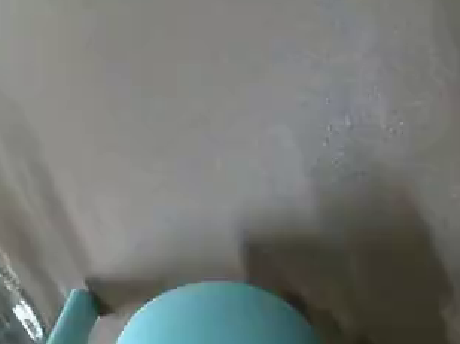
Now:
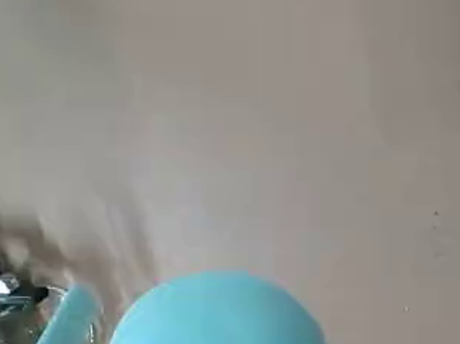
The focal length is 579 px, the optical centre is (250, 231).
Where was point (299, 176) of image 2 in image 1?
[306, 53]
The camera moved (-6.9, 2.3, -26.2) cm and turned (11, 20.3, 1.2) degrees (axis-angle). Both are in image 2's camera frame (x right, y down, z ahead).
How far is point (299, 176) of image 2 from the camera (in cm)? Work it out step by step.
Same point in image 1: (306, 53)
Lens distortion: small
With the camera's turn undone = (306, 53) rotated by (-11, -20.3, -1.2) degrees = (96, 168)
Disparity in x = 96 − 299 = -203 px
Pixels from centre = 96 − 250 = -154 px
Depth = (focal length × move right − pixels from centre × move ahead) ÷ disparity = (579 × (-6.9) − (-154) × (-26.2)) ÷ (-203) = (-3995.1 − 4034.8) ÷ (-203) = -8029.9 ÷ (-203) = 39.6 cm
